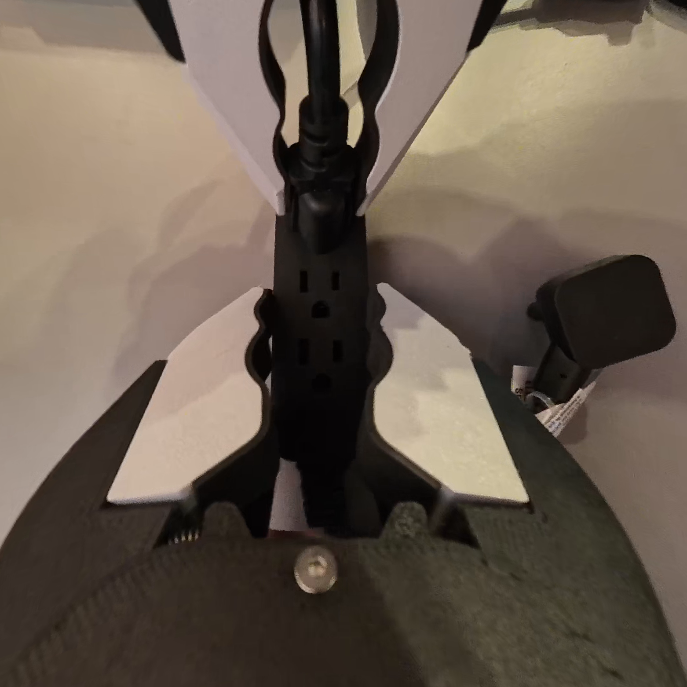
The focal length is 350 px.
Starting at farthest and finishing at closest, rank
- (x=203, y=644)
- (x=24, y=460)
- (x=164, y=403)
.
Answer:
(x=24, y=460)
(x=164, y=403)
(x=203, y=644)

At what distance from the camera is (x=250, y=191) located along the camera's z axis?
17.3 centimetres

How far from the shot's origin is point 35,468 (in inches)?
5.70

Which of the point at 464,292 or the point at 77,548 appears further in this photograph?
the point at 464,292

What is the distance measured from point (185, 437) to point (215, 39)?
90mm

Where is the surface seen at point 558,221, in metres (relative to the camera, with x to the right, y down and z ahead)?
(0.103, -0.061, 0.177)

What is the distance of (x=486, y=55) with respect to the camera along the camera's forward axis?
0.634 feet

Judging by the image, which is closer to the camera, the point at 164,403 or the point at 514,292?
the point at 164,403

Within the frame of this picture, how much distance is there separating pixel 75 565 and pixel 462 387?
0.260 ft

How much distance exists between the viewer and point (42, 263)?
0.16 m

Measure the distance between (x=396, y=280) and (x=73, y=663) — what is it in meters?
0.15

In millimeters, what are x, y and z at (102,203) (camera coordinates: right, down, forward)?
(-124, -72, 168)

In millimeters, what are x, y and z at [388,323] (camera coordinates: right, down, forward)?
(13, -7, 105)

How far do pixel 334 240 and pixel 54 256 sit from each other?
14.1 cm

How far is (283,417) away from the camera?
5.16 inches

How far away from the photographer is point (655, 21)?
0.20 metres

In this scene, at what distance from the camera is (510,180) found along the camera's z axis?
0.18m

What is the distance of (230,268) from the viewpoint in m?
0.17

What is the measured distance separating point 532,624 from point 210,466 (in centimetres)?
5.3

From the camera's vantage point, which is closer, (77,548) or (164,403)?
(77,548)

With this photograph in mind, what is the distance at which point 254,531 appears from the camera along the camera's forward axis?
14.3cm

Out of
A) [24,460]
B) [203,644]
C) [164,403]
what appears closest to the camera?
[203,644]
